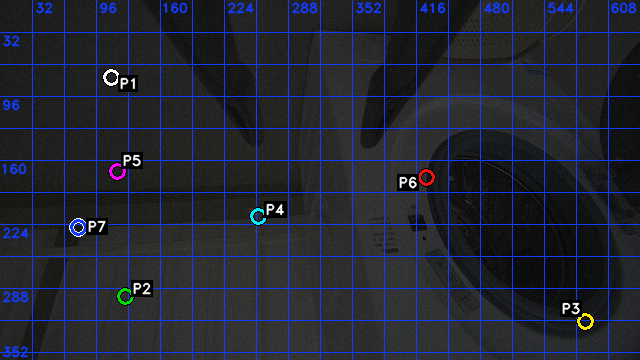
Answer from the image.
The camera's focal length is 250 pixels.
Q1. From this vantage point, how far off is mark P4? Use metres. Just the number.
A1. 1.137

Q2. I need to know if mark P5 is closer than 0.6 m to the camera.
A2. Nope

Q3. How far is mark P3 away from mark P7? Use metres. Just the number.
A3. 1.683

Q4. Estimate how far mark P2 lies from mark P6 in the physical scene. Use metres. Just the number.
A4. 1.200

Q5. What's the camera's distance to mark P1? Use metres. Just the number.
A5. 0.559

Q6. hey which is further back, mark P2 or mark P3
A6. mark P2

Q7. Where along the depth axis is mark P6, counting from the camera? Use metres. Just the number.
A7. 0.390

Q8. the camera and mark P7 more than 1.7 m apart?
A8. Nope

